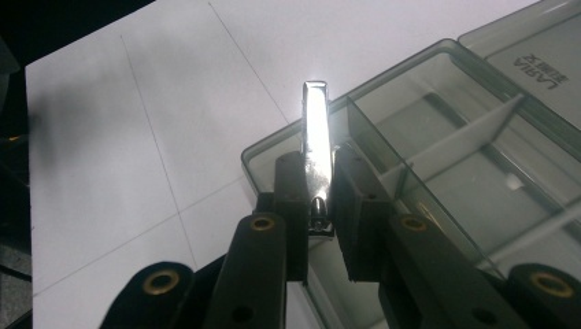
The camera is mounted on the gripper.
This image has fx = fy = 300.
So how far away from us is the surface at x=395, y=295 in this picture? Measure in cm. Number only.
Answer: 6.8
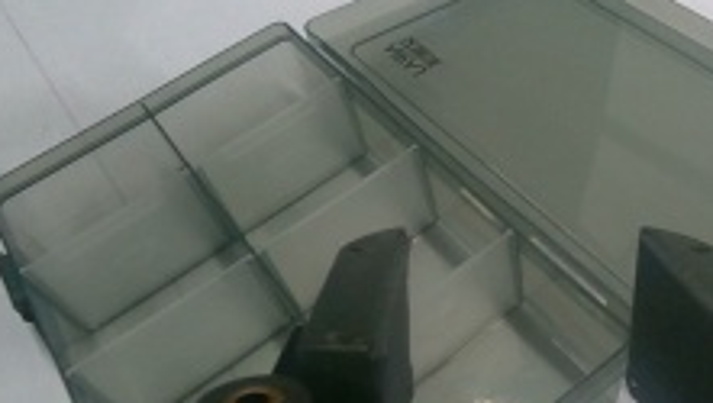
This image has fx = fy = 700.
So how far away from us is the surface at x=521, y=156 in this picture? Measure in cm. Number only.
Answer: 27.3
